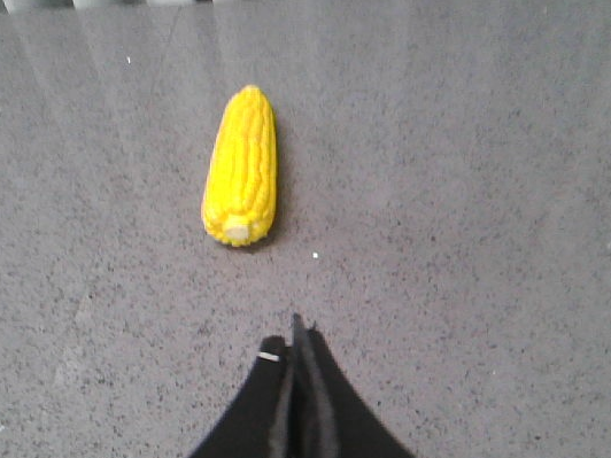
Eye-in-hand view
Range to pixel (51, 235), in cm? 40.5
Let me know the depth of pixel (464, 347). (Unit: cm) 33.4
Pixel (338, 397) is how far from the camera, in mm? 87
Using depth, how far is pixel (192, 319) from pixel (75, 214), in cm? 14.0
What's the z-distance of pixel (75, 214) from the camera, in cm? 42.0
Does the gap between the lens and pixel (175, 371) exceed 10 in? yes
